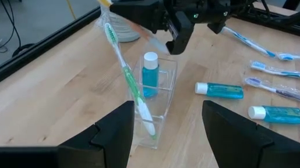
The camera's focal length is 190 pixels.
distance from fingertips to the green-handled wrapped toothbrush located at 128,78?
161 millimetres.
